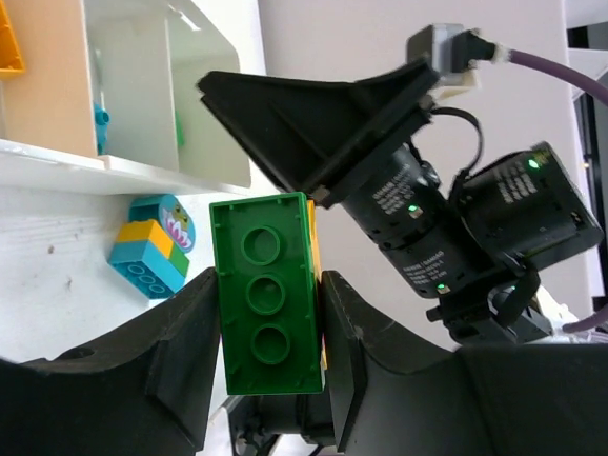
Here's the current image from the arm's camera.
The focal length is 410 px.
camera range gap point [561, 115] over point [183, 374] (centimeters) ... 64.6
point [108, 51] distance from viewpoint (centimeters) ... 31.5
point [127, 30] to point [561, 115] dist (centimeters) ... 72.4
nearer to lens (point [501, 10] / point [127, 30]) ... point [127, 30]
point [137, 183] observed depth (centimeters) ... 25.8
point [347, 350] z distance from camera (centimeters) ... 8.0
